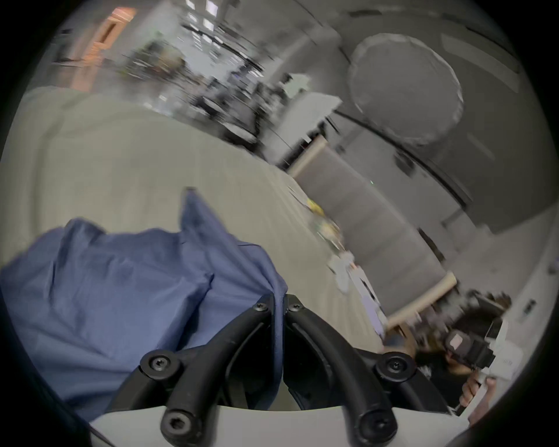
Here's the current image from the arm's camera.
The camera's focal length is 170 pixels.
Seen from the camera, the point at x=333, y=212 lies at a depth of 0.88 m.
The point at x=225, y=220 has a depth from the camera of 0.37 m.
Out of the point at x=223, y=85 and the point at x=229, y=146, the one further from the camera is the point at x=223, y=85.
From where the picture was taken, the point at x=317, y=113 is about 2.33 m away.
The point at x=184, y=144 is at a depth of 0.48 m.
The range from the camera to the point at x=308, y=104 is 2.63 m.
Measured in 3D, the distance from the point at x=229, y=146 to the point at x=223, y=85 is 3.17 m.
